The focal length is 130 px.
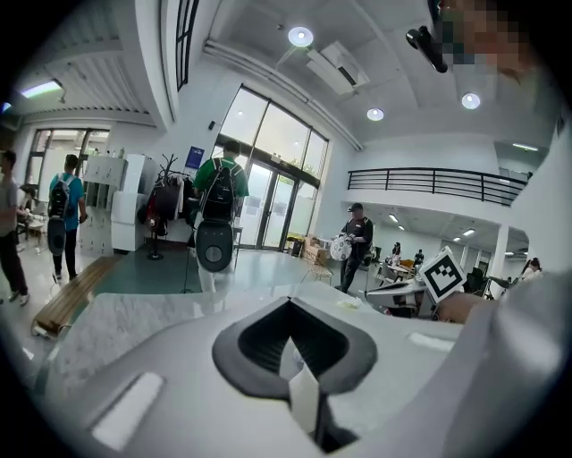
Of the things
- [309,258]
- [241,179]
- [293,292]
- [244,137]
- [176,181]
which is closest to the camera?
[293,292]

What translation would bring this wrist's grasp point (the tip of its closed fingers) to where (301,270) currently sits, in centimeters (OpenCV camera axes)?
(33.9, 90.2, 302.1)

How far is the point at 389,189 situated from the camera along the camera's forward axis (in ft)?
11.996

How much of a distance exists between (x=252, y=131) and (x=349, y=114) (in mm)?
3654

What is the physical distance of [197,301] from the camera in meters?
0.420

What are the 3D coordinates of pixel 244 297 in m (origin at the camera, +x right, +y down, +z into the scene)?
(-0.184, 0.290, 0.536)

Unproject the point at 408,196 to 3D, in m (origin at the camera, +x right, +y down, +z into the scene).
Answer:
(3.620, -1.019, 3.147)

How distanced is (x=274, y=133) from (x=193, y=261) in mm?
3745

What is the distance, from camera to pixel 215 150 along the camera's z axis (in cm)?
264.9

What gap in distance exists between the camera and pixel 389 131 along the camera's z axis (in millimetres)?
3387

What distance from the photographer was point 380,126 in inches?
141.30

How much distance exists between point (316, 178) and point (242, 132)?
8.889 ft

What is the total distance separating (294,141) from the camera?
12.151 ft

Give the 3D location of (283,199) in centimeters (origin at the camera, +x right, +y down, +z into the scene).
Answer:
(-9.7, -93.6, 393.5)

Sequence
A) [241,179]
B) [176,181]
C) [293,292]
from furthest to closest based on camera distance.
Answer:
[176,181] > [241,179] > [293,292]

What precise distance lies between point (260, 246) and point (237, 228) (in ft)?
5.247

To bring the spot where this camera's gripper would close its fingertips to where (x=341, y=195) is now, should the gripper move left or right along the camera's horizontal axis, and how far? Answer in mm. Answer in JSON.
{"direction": "right", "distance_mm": 2086}

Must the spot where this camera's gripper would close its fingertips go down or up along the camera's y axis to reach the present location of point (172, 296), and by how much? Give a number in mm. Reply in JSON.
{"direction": "down", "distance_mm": 194}

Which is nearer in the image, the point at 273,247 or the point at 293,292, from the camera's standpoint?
the point at 293,292

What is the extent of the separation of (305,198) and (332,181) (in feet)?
3.896

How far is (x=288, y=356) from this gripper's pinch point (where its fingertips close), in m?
0.362

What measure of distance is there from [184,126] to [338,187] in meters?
4.849

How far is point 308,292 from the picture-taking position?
70.1 cm

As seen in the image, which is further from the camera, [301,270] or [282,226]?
[282,226]

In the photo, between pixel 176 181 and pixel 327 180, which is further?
pixel 327 180

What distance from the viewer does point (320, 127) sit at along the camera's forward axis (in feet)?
12.472

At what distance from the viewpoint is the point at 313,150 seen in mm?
4147
